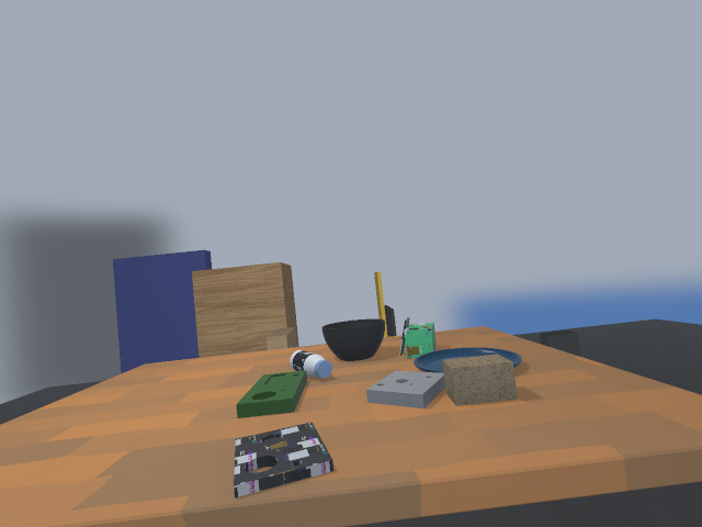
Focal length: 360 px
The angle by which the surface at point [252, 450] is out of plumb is 90 deg.
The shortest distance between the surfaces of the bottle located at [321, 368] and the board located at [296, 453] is 20 cm.
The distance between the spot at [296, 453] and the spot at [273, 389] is 21 cm.
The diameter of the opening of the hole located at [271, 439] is 3 cm.
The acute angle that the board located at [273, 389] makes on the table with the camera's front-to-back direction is 0 deg.
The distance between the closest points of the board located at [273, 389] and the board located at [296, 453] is 8 cm.
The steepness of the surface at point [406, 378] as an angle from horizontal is 3 deg.
